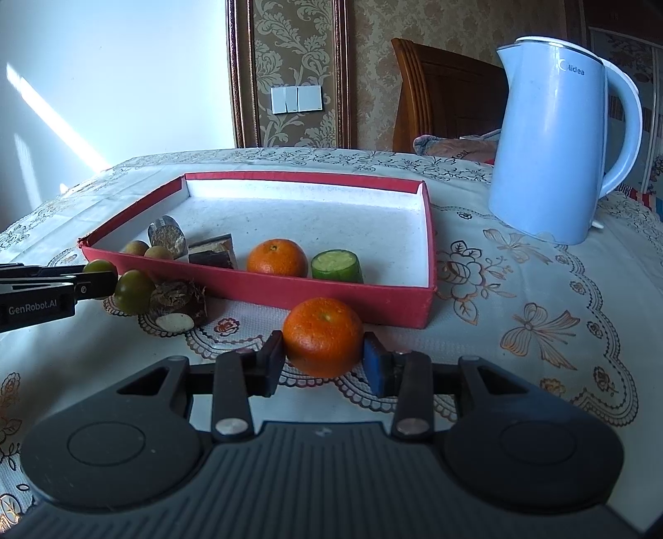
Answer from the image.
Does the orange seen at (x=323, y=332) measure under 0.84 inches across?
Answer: No
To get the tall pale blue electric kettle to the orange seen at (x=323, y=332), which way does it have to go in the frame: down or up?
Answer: down
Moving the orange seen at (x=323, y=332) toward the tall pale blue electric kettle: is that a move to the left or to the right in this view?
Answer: right
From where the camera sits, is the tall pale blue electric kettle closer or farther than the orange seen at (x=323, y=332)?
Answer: farther
